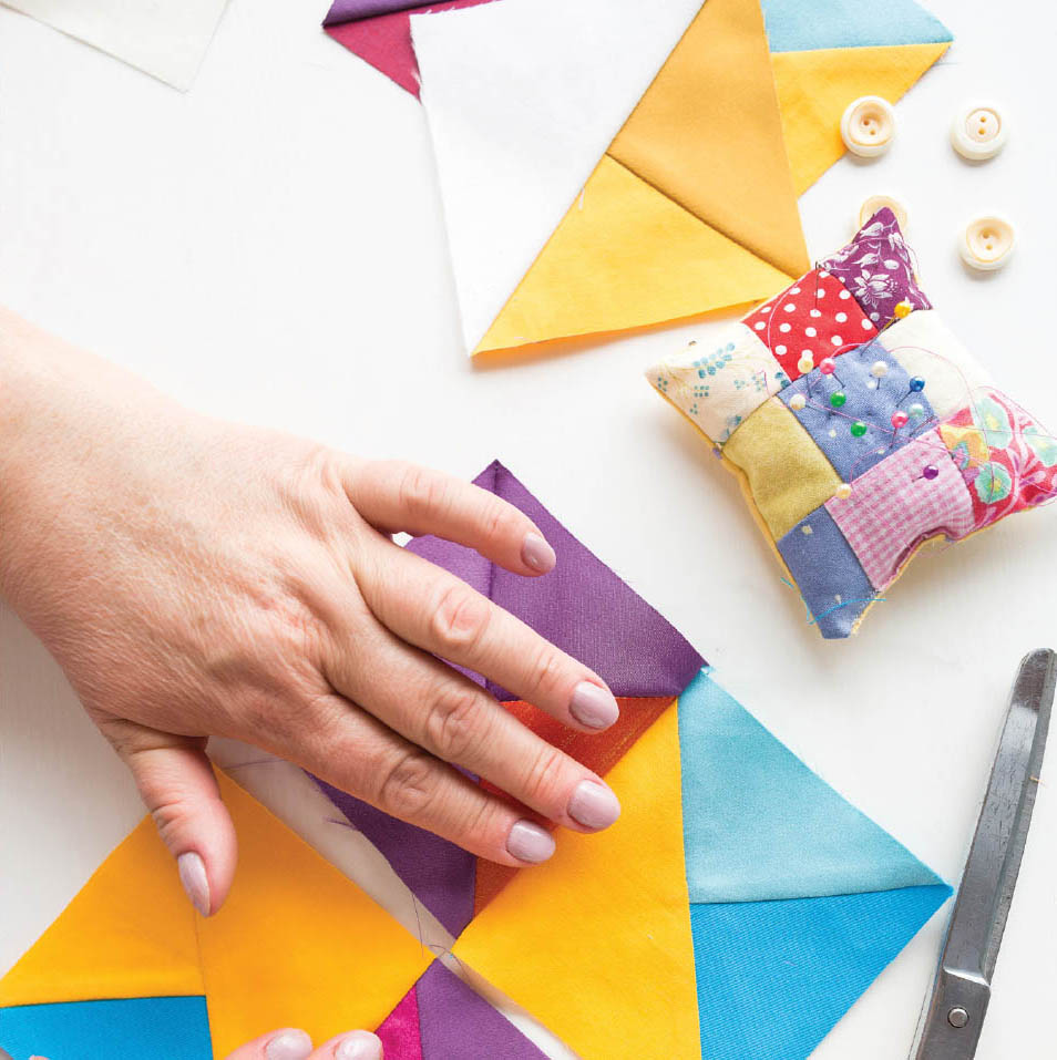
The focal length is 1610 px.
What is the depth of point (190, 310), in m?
0.45
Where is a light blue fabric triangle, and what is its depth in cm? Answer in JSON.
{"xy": [770, 815], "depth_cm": 42.7}
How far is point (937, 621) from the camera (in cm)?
43.8
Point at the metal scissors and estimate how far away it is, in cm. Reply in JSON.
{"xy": [991, 873], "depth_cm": 42.2}
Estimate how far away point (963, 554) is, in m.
0.44
